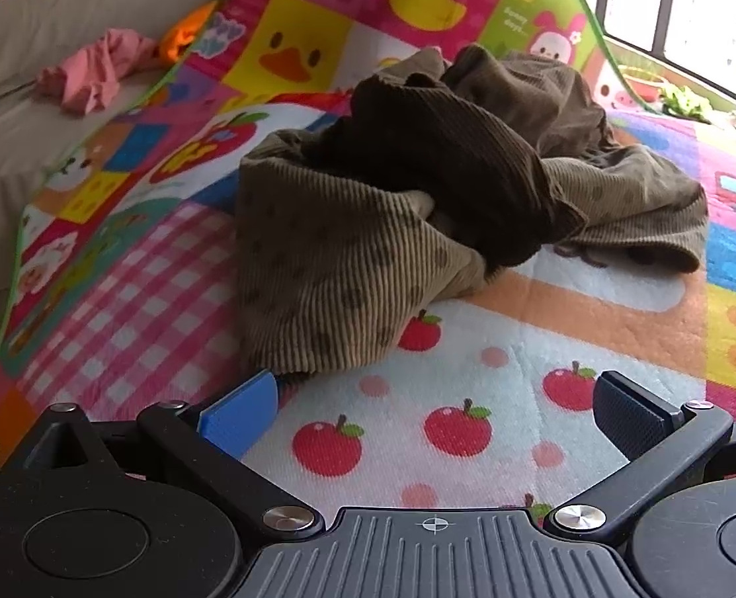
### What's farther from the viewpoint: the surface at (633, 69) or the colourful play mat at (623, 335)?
The surface at (633, 69)

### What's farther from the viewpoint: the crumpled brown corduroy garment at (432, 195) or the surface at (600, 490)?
The crumpled brown corduroy garment at (432, 195)

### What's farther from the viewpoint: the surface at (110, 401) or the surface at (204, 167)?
The surface at (204, 167)

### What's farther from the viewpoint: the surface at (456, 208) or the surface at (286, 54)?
The surface at (286, 54)

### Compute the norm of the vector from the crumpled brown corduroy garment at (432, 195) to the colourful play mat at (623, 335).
Roughly 13.7 cm

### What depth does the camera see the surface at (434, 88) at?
Roughly 26.5 cm

